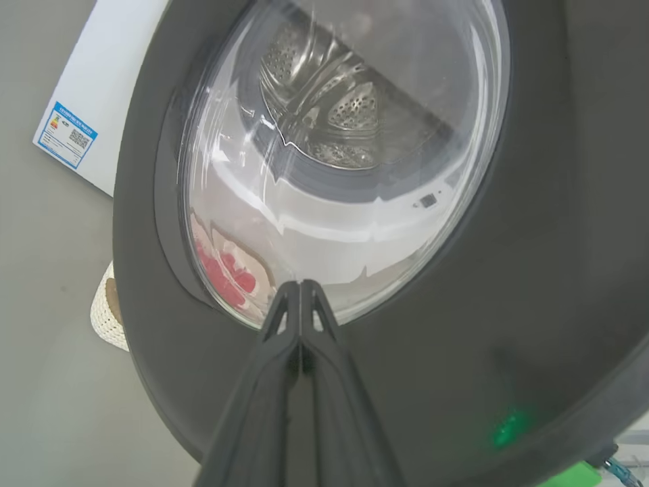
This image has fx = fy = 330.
The spot at (2, 460) appears at a camera distance of 36.7 cm.
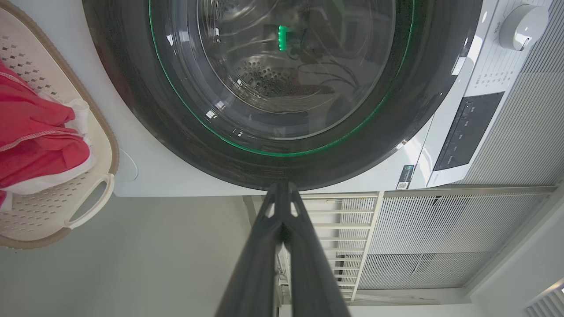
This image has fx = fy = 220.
The spot at (329, 43) appears at a camera distance of 35.7 cm.
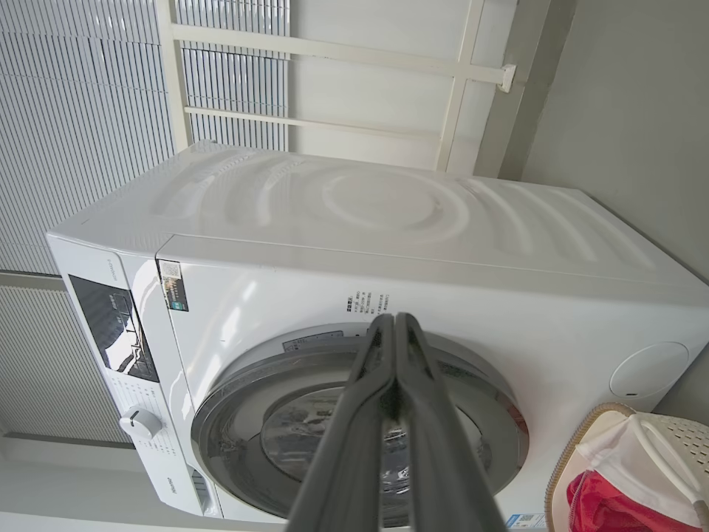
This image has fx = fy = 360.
The spot at (603, 431) appears at a camera distance of 47.3 cm.
